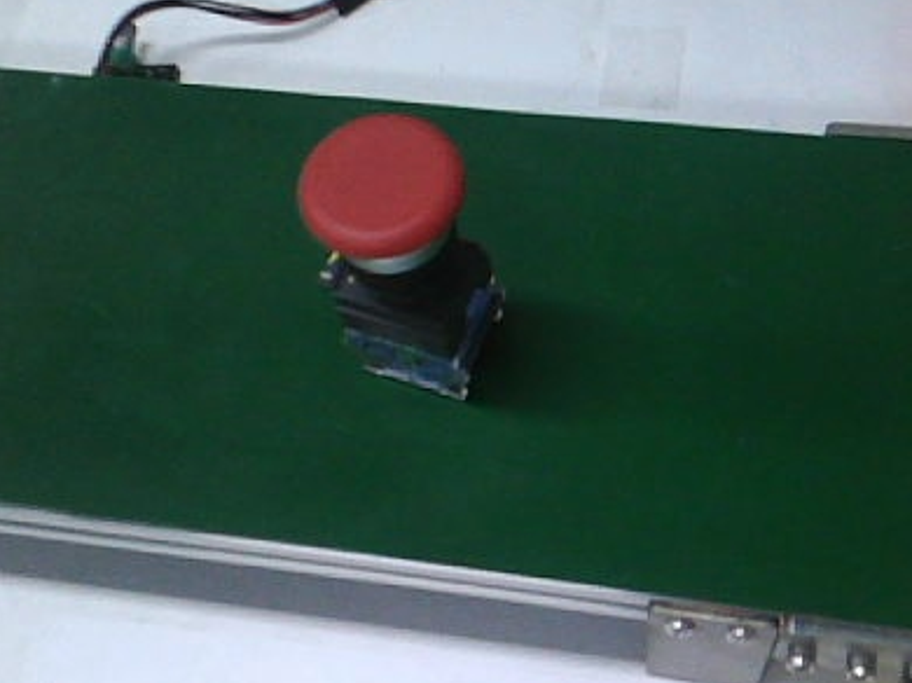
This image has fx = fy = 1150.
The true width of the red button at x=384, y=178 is four centimetres.
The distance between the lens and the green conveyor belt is thirty-two centimetres.
